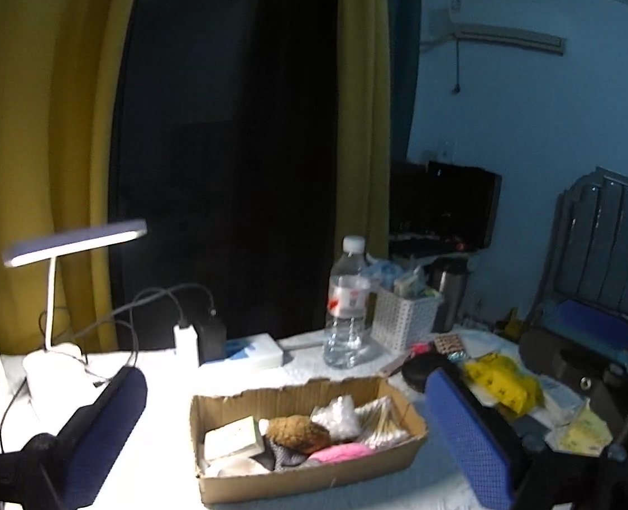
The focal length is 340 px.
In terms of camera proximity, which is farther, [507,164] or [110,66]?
[507,164]

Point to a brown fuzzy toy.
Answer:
(297, 429)

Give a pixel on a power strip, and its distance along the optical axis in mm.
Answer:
[252,349], 559 mm

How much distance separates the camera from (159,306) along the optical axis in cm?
85.8

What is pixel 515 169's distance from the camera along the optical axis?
189.4 centimetres

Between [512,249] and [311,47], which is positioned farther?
[512,249]

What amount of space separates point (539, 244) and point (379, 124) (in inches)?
58.96

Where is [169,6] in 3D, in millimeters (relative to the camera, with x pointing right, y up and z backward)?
(-363, 676, -673)

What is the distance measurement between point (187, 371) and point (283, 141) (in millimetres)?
809

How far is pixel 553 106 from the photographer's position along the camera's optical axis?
1.66 metres

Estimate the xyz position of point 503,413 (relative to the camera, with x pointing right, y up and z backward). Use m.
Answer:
(0.316, -0.249, -0.451)

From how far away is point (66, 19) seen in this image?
14.64 inches

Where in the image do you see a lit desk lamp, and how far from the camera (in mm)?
[73,243], 244 mm

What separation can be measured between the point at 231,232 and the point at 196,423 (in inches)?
28.14

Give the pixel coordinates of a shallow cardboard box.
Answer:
[308,477]

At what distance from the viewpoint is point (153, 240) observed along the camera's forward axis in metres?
0.83

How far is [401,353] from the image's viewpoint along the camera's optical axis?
626 mm

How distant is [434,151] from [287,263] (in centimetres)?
152.8

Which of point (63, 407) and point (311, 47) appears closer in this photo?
point (63, 407)

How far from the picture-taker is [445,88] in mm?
2046

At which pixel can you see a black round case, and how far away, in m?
[420,369], 0.519 m

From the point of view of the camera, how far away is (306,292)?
1.24 meters

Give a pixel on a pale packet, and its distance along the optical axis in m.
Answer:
(233,436), 0.331 m
